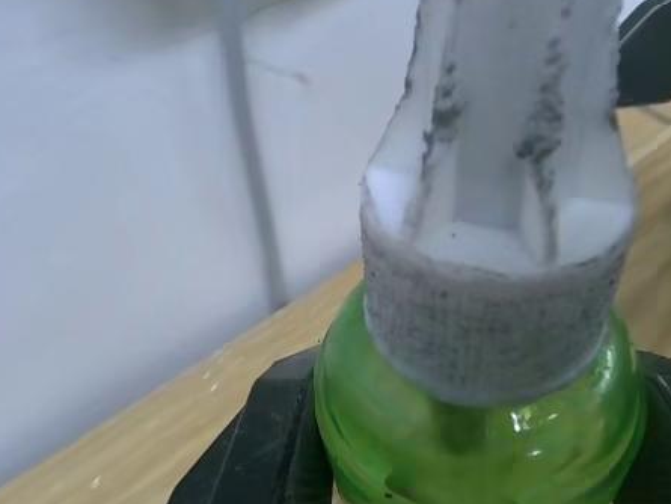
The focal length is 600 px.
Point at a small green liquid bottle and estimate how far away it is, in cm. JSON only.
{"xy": [471, 498], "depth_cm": 6.4}
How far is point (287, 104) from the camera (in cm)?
24.6
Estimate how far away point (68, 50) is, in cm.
17.9
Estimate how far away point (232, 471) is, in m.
0.064
